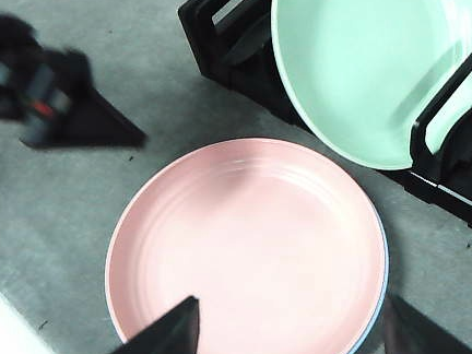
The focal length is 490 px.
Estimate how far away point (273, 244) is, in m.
0.387
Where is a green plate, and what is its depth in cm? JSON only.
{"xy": [373, 36], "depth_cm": 39.0}
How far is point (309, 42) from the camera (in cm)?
35.8
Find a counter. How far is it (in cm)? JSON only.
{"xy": [73, 184], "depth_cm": 44.7}
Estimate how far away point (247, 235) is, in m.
0.394
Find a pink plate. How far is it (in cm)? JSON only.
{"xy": [248, 266], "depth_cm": 38.1}
